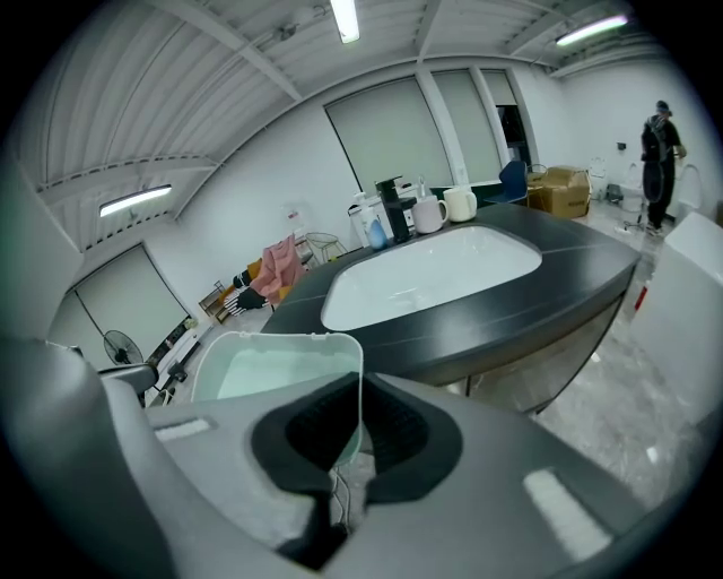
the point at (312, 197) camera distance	2.62 m
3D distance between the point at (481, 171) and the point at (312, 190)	3.00 m
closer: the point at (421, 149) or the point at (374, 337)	the point at (374, 337)
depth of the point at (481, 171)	2.29 m
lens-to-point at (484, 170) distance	2.27 m
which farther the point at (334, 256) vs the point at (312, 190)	the point at (334, 256)
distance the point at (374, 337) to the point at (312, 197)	3.03 m
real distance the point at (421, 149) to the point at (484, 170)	1.19 m
